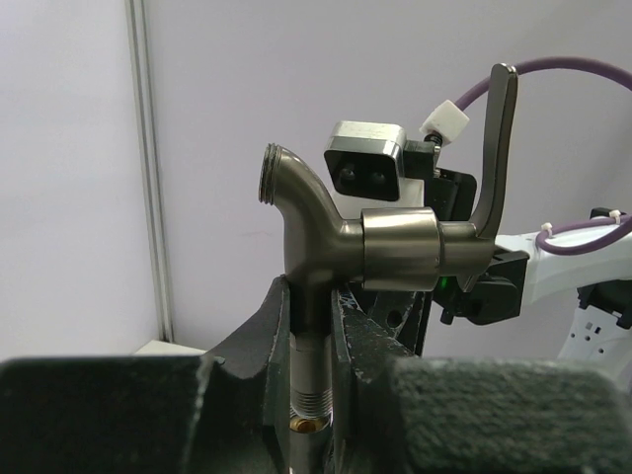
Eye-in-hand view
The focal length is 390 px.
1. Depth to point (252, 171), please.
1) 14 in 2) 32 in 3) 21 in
2
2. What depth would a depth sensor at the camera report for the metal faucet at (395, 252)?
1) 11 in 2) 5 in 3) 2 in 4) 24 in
2
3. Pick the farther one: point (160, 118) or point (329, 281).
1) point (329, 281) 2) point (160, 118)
2
